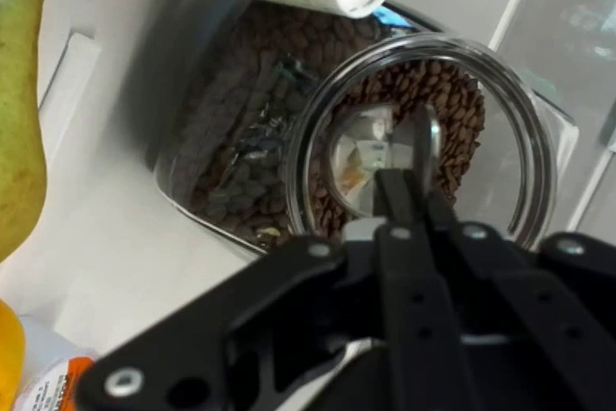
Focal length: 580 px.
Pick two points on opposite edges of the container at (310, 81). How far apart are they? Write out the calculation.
Physical span ≈ 20.5 cm
Edges: (175, 123), (575, 138)
Span in the image = √((575 − 175)² + (138 − 123)²) = 400 px
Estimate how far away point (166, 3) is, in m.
0.29
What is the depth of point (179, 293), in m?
0.41
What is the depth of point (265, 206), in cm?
26.5
